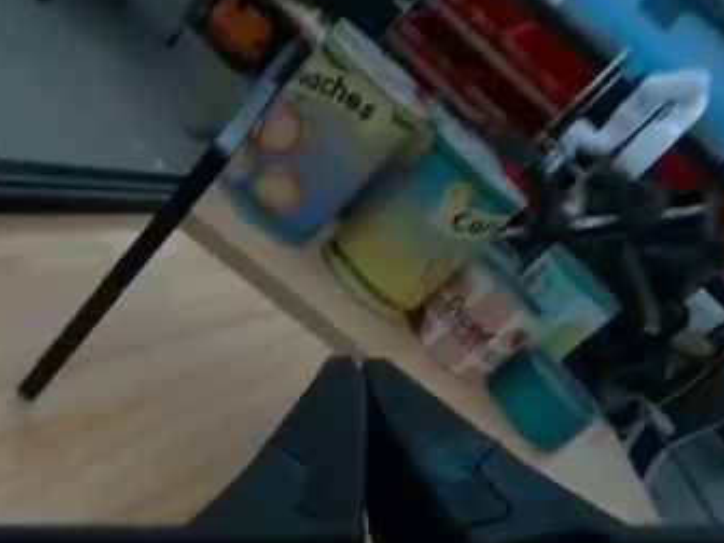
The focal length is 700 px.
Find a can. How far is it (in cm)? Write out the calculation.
Location: (345, 117)
Edges: (276, 99), (367, 182)
Apparent size = √((367 - 276)² + (182 - 99)²) = 123 px
Actual size ≈ 6.4 cm
Distance from the camera = focal length · actual size / apparent size = 700 · 6.4 / 123 = 36.4 cm
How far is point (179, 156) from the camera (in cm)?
339.6
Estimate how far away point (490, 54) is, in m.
3.953
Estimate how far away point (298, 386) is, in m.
0.592
